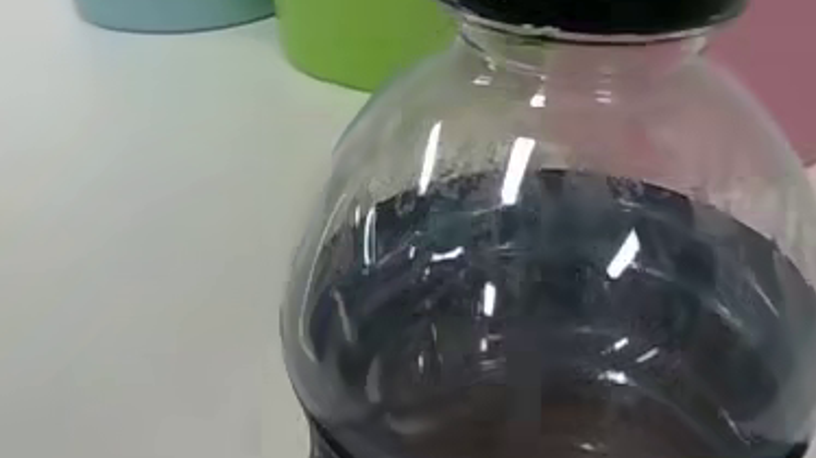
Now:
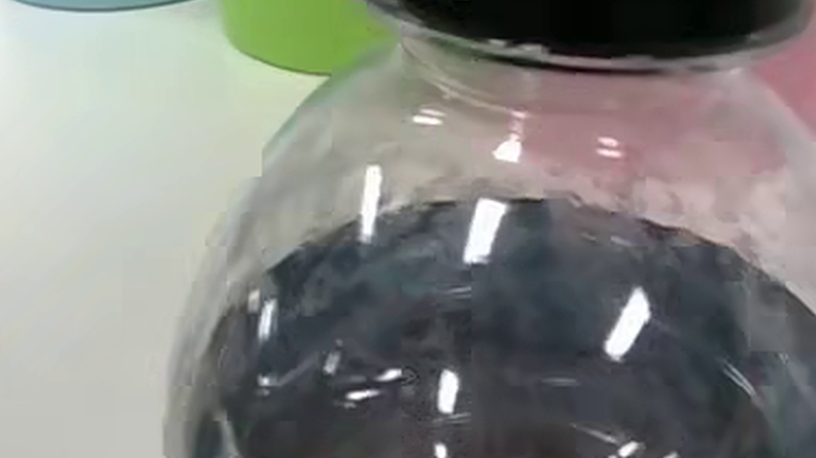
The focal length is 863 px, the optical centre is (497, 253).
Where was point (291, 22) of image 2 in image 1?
[344, 39]
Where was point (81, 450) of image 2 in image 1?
[161, 412]
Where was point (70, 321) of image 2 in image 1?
[149, 303]
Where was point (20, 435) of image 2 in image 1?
[108, 398]
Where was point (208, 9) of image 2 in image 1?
[266, 32]
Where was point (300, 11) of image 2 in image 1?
[352, 29]
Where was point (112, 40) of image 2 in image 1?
[179, 58]
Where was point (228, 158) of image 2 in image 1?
[286, 162]
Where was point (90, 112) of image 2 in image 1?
[161, 122]
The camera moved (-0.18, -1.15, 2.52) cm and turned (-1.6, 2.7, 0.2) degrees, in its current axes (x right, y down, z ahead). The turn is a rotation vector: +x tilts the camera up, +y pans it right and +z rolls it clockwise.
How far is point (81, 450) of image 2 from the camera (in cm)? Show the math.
In image 1: (161, 412)
Lens distortion: small
Corrected for the turn = (161, 412) rotated by (1.6, -2.7, -0.2) degrees = (116, 391)
Parallax in y = 391 - 450 = -59 px
Pixels from centre = 391 - 253 = 138 px
Depth = (focal length · move down - pixels from centre · move ahead) / parallax = (863 · (-1.15) - 138 · 2.52) / (-59) = (-992.45 - 347.76) / (-59) = -1340.21 / (-59) = 22.7 cm
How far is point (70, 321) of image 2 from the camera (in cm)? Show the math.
In image 1: (149, 303)
Lens distortion: small
Corrected for the turn = (149, 303) rotated by (1.6, -2.7, -0.2) degrees = (101, 281)
Parallax in y = 281 - 321 = -40 px
Pixels from centre = 281 - 253 = 28 px
Depth = (focal length · move down - pixels from centre · move ahead) / parallax = (863 · (-1.15) - 28 · 2.52) / (-40) = (-992.45 - 70.56) / (-40) = -1063.01 / (-40) = 26.6 cm
